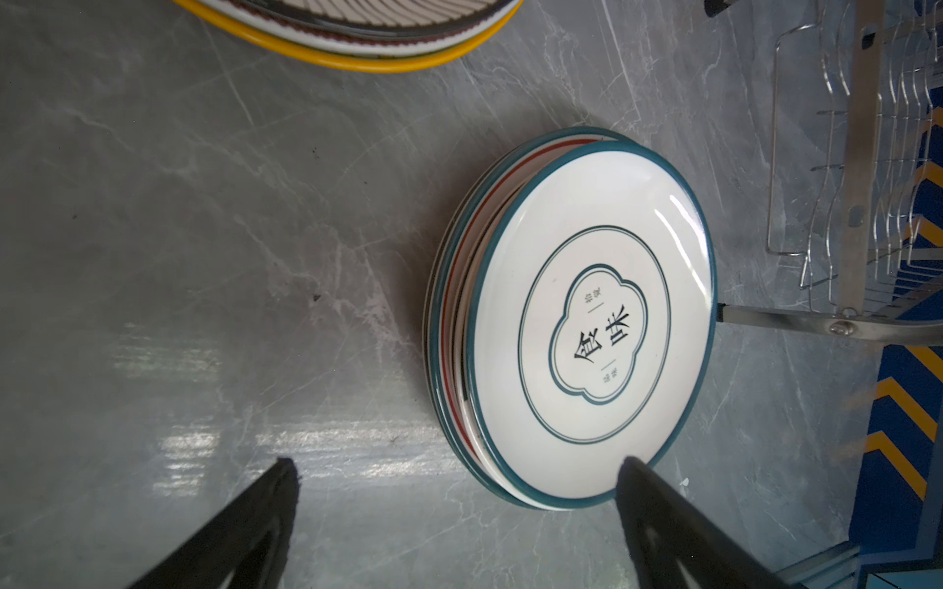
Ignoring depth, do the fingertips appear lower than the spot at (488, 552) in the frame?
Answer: no
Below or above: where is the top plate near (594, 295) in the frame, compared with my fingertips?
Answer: above
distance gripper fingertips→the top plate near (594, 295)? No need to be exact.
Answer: 13 centimetres
